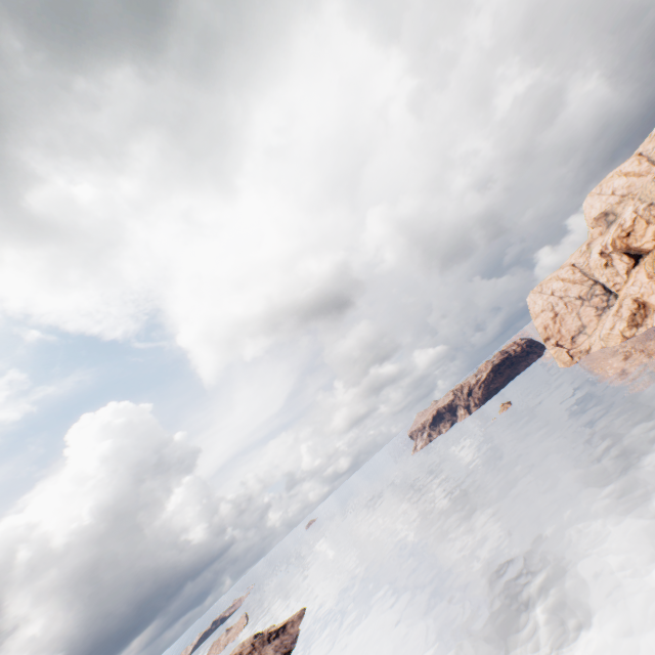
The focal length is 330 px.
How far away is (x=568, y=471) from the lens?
60.4m

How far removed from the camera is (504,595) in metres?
46.2

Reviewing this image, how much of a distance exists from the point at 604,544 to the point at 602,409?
40.1 meters

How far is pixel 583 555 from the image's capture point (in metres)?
41.7

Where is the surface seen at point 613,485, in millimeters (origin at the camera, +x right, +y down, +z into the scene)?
(42171, 23311, 48281)

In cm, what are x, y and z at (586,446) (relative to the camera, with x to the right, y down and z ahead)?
(4973, 2286, 6278)

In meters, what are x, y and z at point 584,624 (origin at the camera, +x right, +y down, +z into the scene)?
(26.70, 30.84, 33.97)

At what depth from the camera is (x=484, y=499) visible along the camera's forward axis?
76625 millimetres

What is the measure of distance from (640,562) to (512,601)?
17.0 meters

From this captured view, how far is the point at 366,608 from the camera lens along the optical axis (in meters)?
74.8

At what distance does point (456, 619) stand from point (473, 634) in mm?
5366

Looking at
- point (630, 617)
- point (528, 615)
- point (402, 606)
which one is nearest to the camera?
point (630, 617)

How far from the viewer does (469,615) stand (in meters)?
48.0

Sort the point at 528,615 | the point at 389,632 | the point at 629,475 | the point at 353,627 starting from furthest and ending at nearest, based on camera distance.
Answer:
1. the point at 353,627
2. the point at 389,632
3. the point at 629,475
4. the point at 528,615

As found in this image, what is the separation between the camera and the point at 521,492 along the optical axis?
6662 cm

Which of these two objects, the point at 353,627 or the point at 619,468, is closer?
the point at 619,468

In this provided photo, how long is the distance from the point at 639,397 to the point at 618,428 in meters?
9.41

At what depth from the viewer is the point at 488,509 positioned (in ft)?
234

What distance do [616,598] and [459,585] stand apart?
1114 inches

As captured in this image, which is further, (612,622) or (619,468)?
(619,468)

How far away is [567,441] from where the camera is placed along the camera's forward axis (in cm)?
7038

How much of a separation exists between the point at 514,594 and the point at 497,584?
14.5 feet

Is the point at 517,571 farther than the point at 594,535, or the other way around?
the point at 517,571
